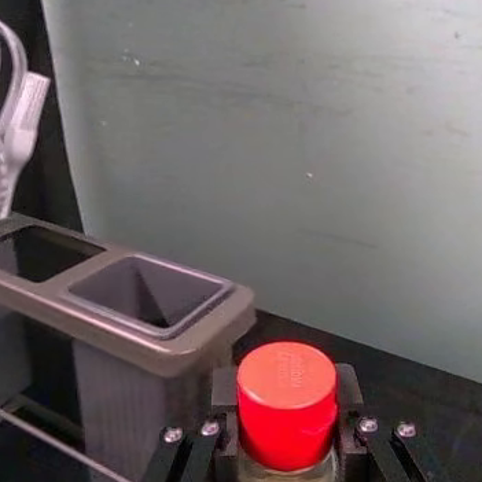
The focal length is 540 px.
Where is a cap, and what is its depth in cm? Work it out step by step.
Position in the image: (286, 401)
Opposite edges: (287, 341), (287, 471)
Apparent size = 471 - 341 = 130 px
True size ~ 3.2 cm
Distance = focal length * true size / apparent size = 540 * 3.2 / 130 = 13.3 cm
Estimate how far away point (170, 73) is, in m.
0.857
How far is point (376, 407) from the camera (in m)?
0.403
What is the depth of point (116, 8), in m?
0.875
